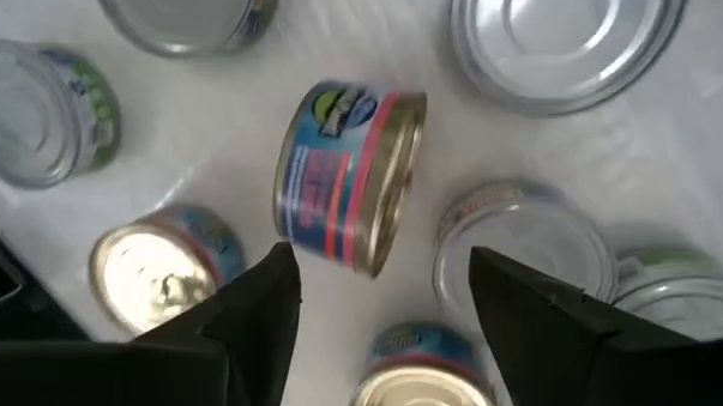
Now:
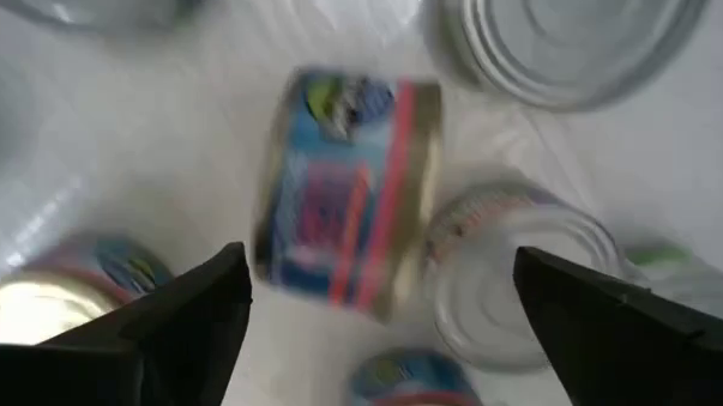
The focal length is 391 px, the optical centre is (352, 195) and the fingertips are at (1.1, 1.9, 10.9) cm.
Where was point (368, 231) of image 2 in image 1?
[347, 203]
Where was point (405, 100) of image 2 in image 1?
[385, 105]
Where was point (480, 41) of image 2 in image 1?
[467, 58]
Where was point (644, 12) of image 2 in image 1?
[621, 29]
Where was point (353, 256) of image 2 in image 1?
[336, 221]
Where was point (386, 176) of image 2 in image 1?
[361, 163]
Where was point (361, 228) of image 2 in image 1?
[342, 201]
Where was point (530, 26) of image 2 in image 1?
[512, 44]
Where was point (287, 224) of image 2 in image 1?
[294, 195]
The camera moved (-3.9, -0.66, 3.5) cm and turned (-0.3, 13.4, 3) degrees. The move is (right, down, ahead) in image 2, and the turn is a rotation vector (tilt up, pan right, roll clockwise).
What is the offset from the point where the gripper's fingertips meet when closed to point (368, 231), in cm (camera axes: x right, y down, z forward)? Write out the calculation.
In image 1: (347, 203)
Lens distortion: small
With the camera's turn undone = (347, 203) rotated by (0.3, -13.4, -3) degrees = (254, 204)
Disparity in x = 254 − 368 = -114 px
Pixels from centre = 254 − 352 = -98 px
Depth = (focal length × move right − pixels from centre × move ahead) / disparity = (391 × (-3.9) − (-98) × 3.5) / (-114) = (-1524.9 − (-343)) / (-114) = -1181.9 / (-114) = 10.4 cm
Right of the camera = (x − centre x) × depth / focal length = (368 − 352) × 10.4 / 391 = 0.4 cm
Down from the camera = (y − centre y) × depth / focal length = (231 − 195) × 10.4 / 391 = 1.0 cm
Offset = (right, down, depth) − fingertips = (0.4, 1.0, 10.4) − (1.1, 1.9, 10.9) = (-0.7, -0.9, -0.5) cm
Between the fingers? maybe
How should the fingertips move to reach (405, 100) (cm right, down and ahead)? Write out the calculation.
In image 1: (385, 105)
Lens distortion: small
With the camera's turn undone = (385, 105) rotated by (0.3, -13.4, -3) degrees = (288, 103)
Disparity in x = 288 − 405 = -117 px
Pixels from centre = 288 − 352 = -64 px
Depth = (focal length × move right − pixels from centre × move ahead) / disparity = (391 × (-3.9) − (-64) × 3.5) / (-117) = (-1524.9 − (-224)) / (-117) = -1300.9 / (-117) = 11.1 cm
Right of the camera = (x − centre x) × depth / focal length = (405 − 352) × 11.1 / 391 = 1.5 cm
Down from the camera = (y − centre y) × depth / focal length = (100 − 195) × 11.1 / 391 = -2.7 cm
Offset = (right, down, depth) − fingertips = (1.5, -2.7, 11.1) − (1.1, 1.9, 10.9) = (0.4, -4.6, 0.2) cm
Between the fingers? no
